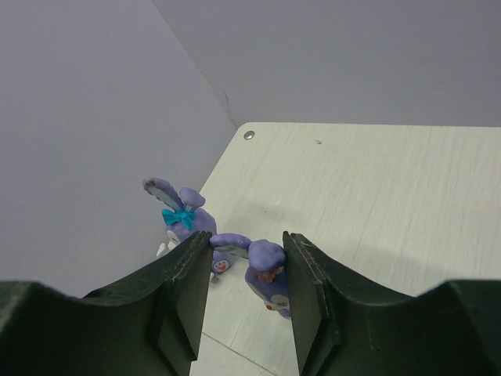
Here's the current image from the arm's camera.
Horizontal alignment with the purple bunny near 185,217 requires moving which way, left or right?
left
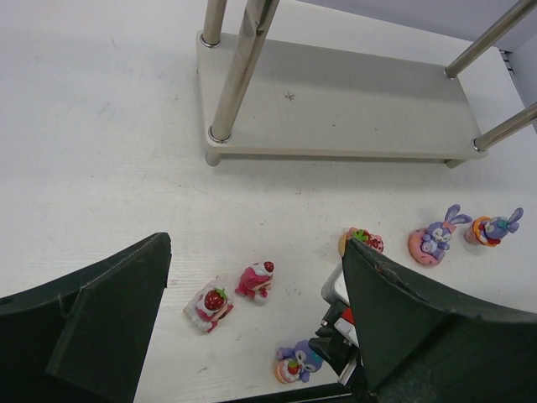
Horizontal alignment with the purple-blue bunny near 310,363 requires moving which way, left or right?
right
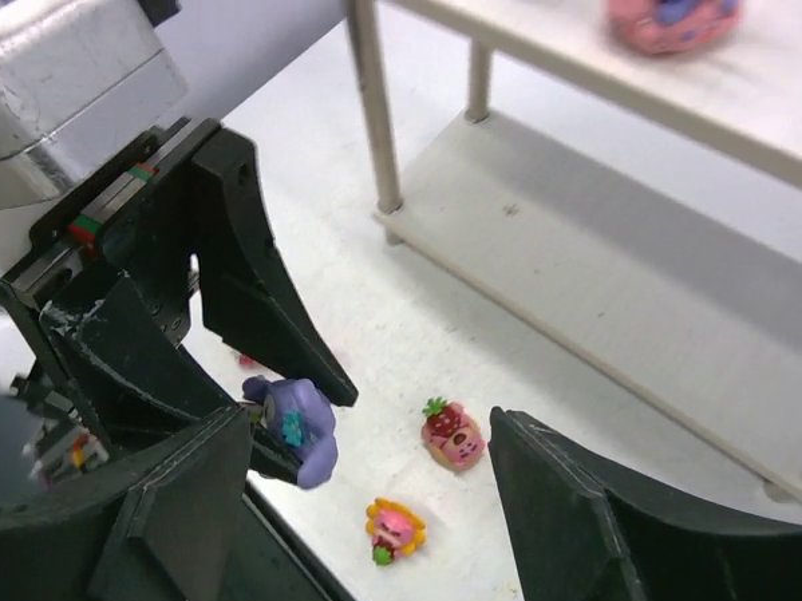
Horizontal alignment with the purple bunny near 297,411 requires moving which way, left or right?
left
